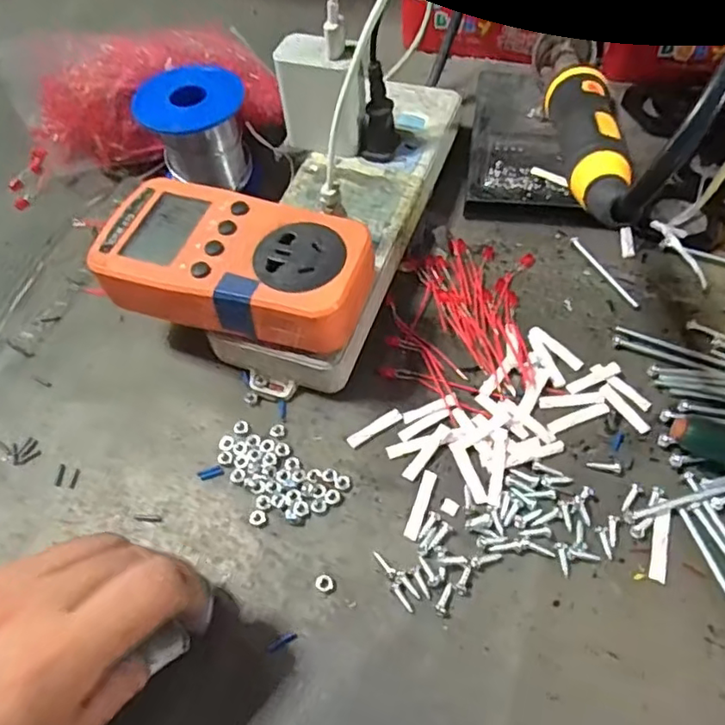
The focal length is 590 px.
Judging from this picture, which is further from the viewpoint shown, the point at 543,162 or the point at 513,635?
the point at 543,162

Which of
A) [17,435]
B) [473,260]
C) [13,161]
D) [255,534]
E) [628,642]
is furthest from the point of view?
[13,161]

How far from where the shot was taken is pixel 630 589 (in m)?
0.24

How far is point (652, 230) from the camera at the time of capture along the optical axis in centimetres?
34.4

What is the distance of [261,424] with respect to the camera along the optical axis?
11.49 inches

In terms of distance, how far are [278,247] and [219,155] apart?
13.5 centimetres

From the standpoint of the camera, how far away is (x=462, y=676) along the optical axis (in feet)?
0.75

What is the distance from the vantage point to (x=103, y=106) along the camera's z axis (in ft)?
1.22

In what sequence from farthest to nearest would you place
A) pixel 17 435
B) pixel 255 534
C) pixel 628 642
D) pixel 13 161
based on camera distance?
pixel 13 161
pixel 17 435
pixel 255 534
pixel 628 642

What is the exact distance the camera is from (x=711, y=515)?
25.4 cm

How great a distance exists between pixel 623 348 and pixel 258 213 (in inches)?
7.78

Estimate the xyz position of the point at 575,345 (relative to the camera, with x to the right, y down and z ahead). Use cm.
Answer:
(11.2, -0.9, 30.7)

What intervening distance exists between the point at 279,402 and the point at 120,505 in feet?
0.29

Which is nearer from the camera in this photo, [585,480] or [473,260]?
[585,480]

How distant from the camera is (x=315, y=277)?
257 mm

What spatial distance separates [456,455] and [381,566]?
62 millimetres

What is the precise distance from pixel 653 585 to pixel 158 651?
0.20m

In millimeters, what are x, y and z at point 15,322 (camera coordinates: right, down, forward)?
(-200, -23, 337)

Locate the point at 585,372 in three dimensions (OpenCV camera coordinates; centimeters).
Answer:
(11.3, 0.5, 29.8)

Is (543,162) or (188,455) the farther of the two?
(543,162)

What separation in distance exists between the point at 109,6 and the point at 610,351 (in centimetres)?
51.1

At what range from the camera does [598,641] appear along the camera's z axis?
23.3 cm

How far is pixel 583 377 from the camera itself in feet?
0.97
